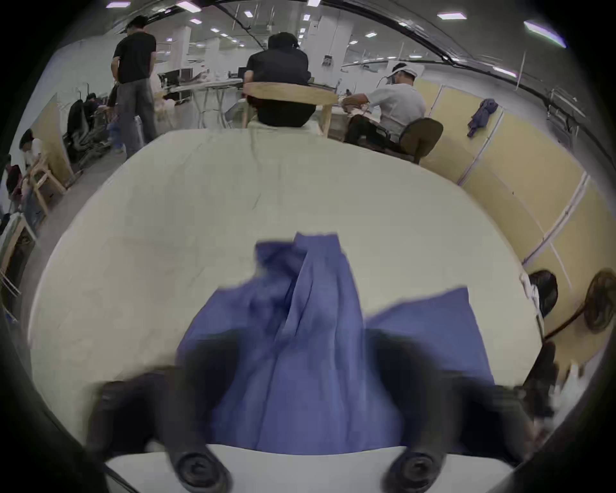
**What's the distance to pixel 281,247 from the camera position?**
29.8 cm.

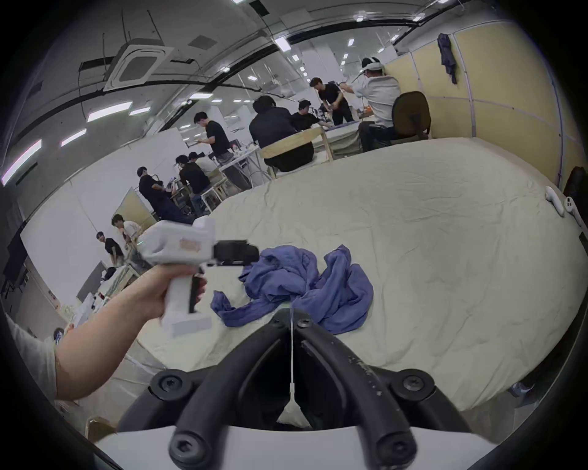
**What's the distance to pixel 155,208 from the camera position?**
256.0 cm.

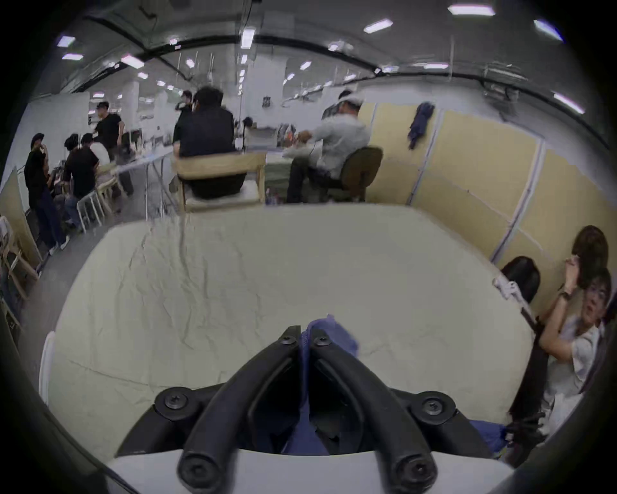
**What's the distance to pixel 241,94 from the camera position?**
408.5 cm.

